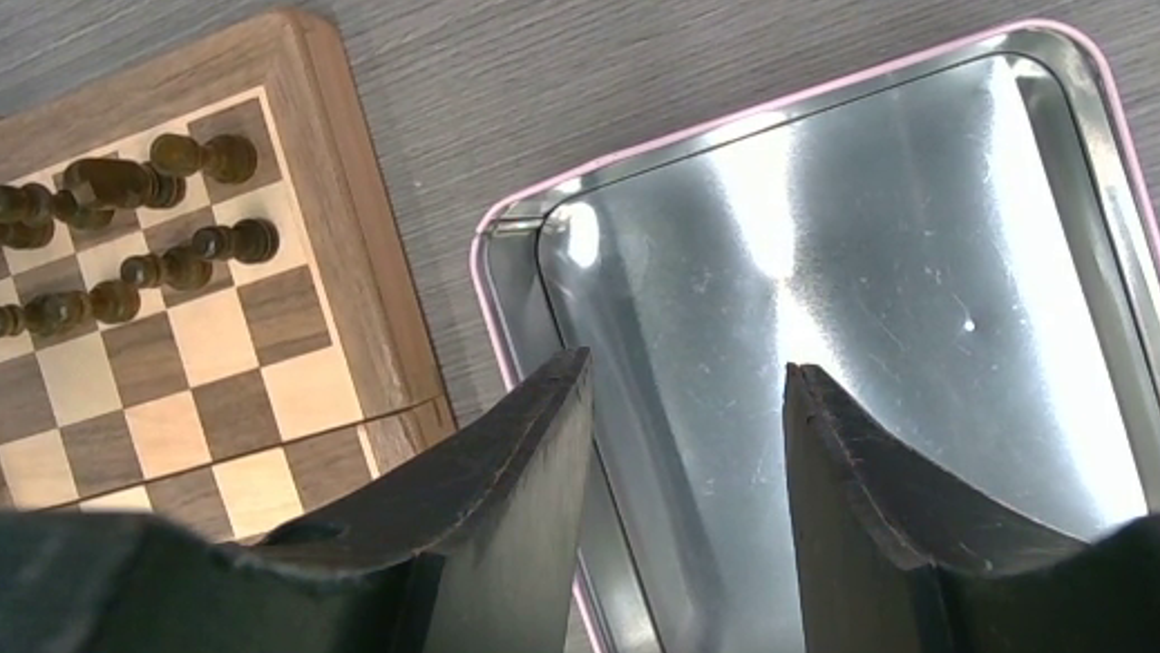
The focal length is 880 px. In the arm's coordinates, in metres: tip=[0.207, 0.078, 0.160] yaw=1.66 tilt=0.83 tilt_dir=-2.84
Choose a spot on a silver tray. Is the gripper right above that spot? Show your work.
Silver tray: pixel (924, 224)
Where the gripper would land: (793, 299)
Gap right in the image ≈ 0.042 m
Gap up in the image ≈ 0.025 m
Image right, in the arm's axes = (cos(yaw), sin(yaw)) = (cos(1.66), sin(1.66)) = (-0.089, 0.996)
Image up, in the arm's axes = (-sin(yaw), cos(yaw)) = (-0.996, -0.089)
Move = gap right × image right + gap up × image up = 0.042 × (-0.089, 0.996) + 0.025 × (-0.996, -0.089) = (-0.029, 0.040) m
Target = tip + move = (0.207, 0.078) + (-0.029, 0.040) = (0.178, 0.118) m
Distance to move = √((-0.029)² + 0.040²) = 0.049 m
Lined up (within 0.02 m)? 0.049 ≥ 0.02, so no
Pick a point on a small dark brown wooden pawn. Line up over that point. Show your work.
Small dark brown wooden pawn: pixel (177, 269)
Where the gripper would land: (793, 299)
Gap right in the image ≈ -0.209 m
Gap up in the image ≈ 0.009 m
Image right, in the arm's axes = (cos(yaw), sin(yaw)) = (cos(1.66), sin(1.66)) = (-0.089, 0.996)
Image up, in the arm's axes = (-sin(yaw), cos(yaw)) = (-0.996, -0.089)
Move = gap right × image right + gap up × image up = -0.209 × (-0.089, 0.996) + 0.009 × (-0.996, -0.089) = (0.010, -0.209) m
Target = tip + move = (0.207, 0.078) + (0.010, -0.209) = (0.217, -0.131) m
Distance to move = √(0.010² + (-0.209)²) = 0.209 m
Lined up to begin with (within 0.02 m)? 0.209 ≥ 0.02, so no
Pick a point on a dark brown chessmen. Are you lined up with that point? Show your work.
Dark brown chessmen: pixel (229, 157)
Where the gripper would land: (793, 299)
Gap right in the image ≈ -0.187 m
Gap up in the image ≈ 0.047 m
Image right, in the arm's axes = (cos(yaw), sin(yaw)) = (cos(1.66), sin(1.66)) = (-0.089, 0.996)
Image up, in the arm's axes = (-sin(yaw), cos(yaw)) = (-0.996, -0.089)
Move = gap right × image right + gap up × image up = -0.187 × (-0.089, 0.996) + 0.047 × (-0.996, -0.089) = (-0.030, -0.190) m
Target = tip + move = (0.207, 0.078) + (-0.030, -0.190) = (0.177, -0.112) m
Distance to move = √((-0.030)² + (-0.190)²) = 0.192 m
Lined up (within 0.02 m)? 0.192 ≥ 0.02, so no
